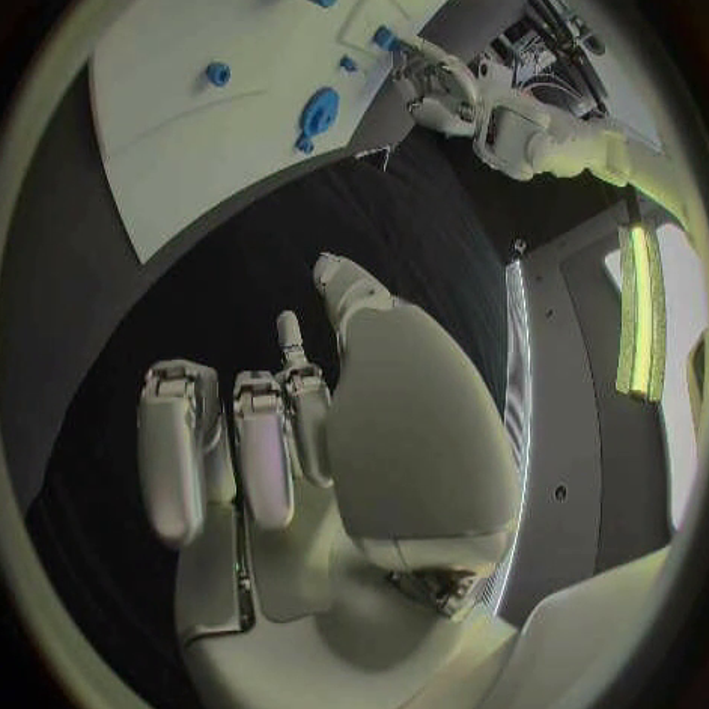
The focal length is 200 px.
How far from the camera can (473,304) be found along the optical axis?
4.808 ft

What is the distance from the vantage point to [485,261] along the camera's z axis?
6.137 ft

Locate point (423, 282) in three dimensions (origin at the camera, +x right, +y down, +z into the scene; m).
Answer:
(0.393, -0.326, 1.073)

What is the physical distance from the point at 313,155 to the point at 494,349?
1.978 meters

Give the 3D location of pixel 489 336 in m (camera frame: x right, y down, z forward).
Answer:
(1.253, -0.129, 1.619)

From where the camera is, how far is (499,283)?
2.095 meters

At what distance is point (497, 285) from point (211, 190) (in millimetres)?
2704

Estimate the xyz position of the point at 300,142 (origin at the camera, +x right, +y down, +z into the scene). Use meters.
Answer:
(-0.070, -0.226, 0.204)

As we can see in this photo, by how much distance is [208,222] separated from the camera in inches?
7.32

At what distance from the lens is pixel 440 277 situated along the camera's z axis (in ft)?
3.944

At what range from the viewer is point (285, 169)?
24.2cm

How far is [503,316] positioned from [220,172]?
2673mm

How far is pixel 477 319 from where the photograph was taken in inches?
58.45

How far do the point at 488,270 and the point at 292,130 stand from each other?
2375 millimetres

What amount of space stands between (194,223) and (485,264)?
243.4cm

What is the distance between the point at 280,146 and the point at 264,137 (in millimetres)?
40

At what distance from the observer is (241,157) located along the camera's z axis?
0.500 feet

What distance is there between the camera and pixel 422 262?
3.585 feet
